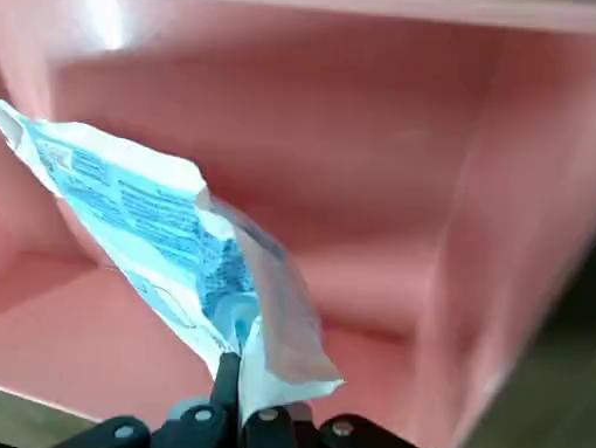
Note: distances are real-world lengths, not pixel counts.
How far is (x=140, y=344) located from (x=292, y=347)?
0.184 metres

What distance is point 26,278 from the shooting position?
1.060 ft

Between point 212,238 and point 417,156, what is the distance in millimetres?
101

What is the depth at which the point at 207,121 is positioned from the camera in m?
0.219

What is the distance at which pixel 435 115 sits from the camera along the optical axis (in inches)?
7.45

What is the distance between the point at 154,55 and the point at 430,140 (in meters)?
0.130

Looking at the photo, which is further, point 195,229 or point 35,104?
point 35,104

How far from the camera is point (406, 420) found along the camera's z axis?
25.0cm

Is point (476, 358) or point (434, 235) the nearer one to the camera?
point (476, 358)

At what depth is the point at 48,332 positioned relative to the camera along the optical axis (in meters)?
0.292

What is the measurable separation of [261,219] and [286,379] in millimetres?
137

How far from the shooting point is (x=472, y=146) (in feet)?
0.633

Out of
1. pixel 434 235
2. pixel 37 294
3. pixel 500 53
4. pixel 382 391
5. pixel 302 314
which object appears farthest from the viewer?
pixel 37 294

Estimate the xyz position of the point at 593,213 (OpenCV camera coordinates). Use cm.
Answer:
(5.7, -0.2, 9.0)

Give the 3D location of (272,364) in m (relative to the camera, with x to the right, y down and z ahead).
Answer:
(-0.007, 0.040, 0.129)

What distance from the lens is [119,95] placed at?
0.730 feet

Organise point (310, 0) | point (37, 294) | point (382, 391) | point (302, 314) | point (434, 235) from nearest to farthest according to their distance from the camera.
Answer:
1. point (310, 0)
2. point (302, 314)
3. point (434, 235)
4. point (382, 391)
5. point (37, 294)

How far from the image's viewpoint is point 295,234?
0.836 feet

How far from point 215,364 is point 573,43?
0.151m

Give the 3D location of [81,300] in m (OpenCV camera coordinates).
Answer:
(-0.152, 0.053, 0.310)

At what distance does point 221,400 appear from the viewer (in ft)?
0.387

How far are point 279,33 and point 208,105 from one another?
5.2cm

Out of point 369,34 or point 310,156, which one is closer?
point 369,34
